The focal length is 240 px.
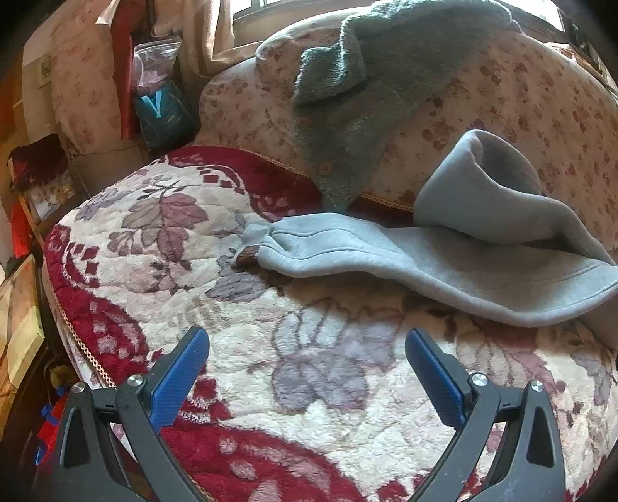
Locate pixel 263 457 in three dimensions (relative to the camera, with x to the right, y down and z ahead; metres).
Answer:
(-0.035, 0.157, 0.137)

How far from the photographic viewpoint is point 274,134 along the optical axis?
48.7 centimetres

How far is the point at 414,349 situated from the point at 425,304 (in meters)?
0.166

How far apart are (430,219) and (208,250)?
35.5cm

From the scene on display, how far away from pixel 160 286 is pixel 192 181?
0.220 metres

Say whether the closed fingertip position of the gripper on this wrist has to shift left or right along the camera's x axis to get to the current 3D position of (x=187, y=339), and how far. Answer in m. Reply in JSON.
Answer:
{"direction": "left", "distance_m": 0.054}

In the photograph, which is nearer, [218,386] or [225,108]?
[218,386]

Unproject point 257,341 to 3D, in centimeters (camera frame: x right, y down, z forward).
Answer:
(-5.1, 8.4, 23.0)

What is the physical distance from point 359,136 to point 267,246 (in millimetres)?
254

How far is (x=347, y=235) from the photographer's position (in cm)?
27.7

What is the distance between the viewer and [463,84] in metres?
0.293

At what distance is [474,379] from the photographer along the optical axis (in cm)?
6.2

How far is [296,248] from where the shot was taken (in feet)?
0.995

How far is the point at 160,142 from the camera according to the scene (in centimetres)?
71.5

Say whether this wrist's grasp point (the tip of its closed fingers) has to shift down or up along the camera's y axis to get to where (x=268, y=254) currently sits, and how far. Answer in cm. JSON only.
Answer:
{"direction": "up", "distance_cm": 4.2}

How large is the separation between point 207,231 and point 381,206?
30.9 cm

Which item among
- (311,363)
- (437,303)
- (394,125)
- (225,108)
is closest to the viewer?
(311,363)

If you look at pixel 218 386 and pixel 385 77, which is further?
pixel 385 77

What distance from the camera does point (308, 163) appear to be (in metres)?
0.445

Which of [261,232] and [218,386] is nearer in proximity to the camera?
[218,386]

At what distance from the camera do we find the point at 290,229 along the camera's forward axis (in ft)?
1.083

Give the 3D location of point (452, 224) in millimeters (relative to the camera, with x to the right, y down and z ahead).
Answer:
(211, -51, 298)

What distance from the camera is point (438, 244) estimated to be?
32.2cm

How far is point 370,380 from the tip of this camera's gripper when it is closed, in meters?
0.103

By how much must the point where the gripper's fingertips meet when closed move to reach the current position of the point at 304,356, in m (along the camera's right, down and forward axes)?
(-0.003, 0.056, 0.080)

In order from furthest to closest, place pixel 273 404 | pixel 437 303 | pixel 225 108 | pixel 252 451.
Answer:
1. pixel 225 108
2. pixel 437 303
3. pixel 273 404
4. pixel 252 451

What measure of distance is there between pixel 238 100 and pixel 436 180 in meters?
0.550
